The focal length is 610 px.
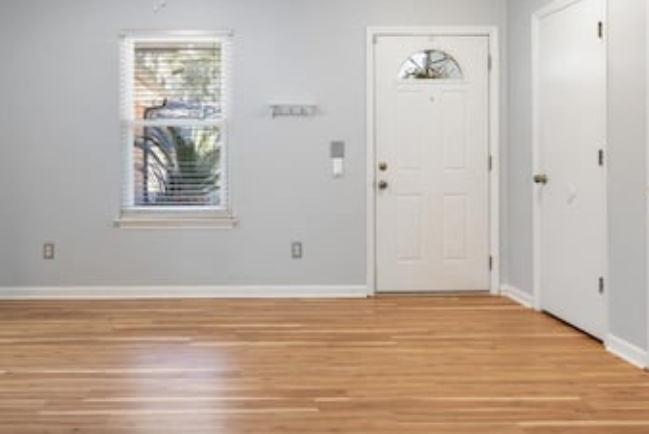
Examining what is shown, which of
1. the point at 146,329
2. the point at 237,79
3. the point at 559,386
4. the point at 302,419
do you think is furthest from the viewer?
the point at 237,79

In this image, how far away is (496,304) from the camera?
16.4 ft

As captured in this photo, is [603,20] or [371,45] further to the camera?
[371,45]

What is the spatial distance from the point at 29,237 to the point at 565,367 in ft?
12.7

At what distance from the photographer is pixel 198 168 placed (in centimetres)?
493

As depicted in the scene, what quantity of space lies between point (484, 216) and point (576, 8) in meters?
1.78

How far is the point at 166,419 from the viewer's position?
2.70 meters

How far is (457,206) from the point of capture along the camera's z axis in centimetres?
520

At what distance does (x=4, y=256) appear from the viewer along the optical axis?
469 cm

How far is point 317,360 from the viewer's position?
3.58 metres

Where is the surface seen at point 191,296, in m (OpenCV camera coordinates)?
(-1.09, 0.64, 4.93)

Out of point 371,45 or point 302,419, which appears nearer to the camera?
point 302,419

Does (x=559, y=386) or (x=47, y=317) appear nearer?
(x=559, y=386)

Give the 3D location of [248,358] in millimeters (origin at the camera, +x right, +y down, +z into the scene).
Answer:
(-448, 797, 3549)

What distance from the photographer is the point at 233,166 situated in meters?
4.89

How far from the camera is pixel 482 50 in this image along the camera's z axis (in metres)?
5.10

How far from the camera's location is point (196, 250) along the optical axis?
4.93 meters

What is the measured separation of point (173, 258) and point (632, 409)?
3226mm

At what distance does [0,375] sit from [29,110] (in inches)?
91.9

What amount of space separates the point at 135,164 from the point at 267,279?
4.71ft

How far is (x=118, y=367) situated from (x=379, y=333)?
5.58ft

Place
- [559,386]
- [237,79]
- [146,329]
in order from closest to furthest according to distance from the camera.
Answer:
[559,386], [146,329], [237,79]

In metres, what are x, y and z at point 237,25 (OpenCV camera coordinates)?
(-0.71, -1.54, 4.78)
